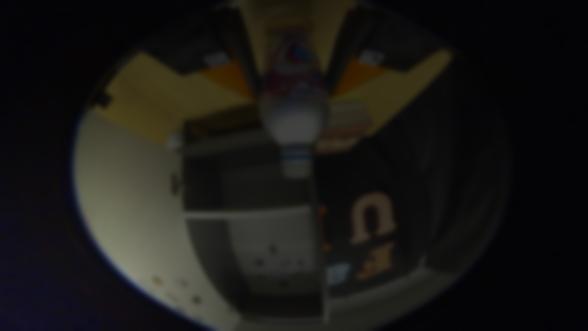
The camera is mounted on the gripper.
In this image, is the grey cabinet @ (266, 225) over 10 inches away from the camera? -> Yes
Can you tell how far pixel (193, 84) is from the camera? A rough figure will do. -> 10 inches
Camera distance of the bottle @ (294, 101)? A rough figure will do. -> 4 inches
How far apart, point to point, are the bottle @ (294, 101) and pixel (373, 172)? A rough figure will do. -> 33 inches
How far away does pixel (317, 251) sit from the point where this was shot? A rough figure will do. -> 11 inches
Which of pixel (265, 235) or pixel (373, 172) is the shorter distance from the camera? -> Pixel (265, 235)
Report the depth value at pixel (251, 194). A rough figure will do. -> 23 inches
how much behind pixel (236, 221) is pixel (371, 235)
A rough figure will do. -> 4 inches
